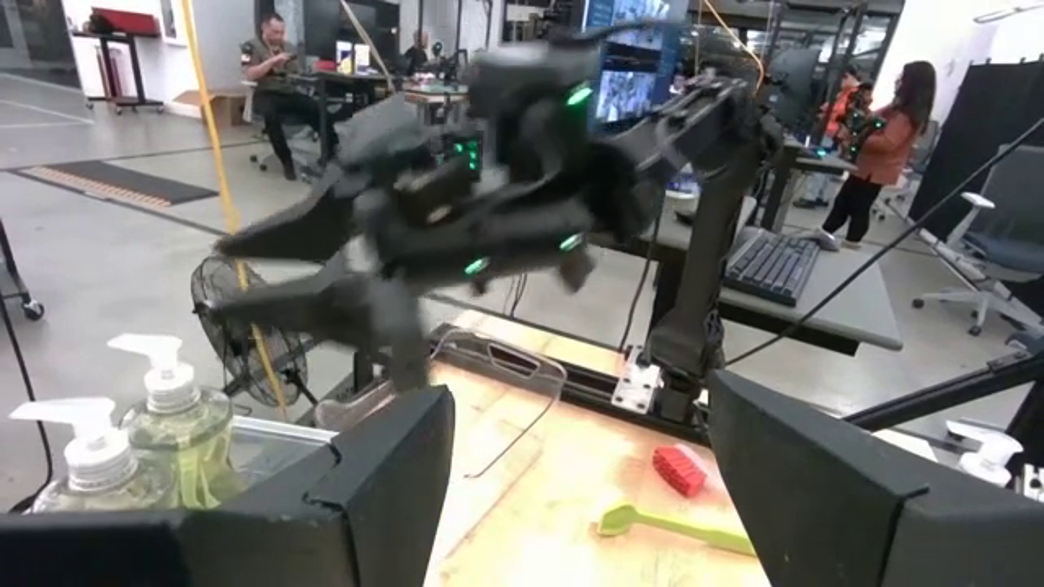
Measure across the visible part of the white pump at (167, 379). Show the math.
Actual size ≈ 5.4 cm
Edges: (139, 335), (186, 407)
Size in pixels = √((186 − 139)² + (407 − 335)²) = 86 px
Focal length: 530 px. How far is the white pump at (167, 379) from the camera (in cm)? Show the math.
Depth = focal length × actual size / size in pixels = 530 × 5.4 / 86 = 33.3 cm
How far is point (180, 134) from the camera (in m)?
5.24
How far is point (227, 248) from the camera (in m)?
0.30
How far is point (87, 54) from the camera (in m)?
5.24
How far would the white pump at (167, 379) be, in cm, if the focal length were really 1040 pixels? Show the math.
Depth = focal length × actual size / size in pixels = 1040 × 5.4 / 86 = 65.3 cm
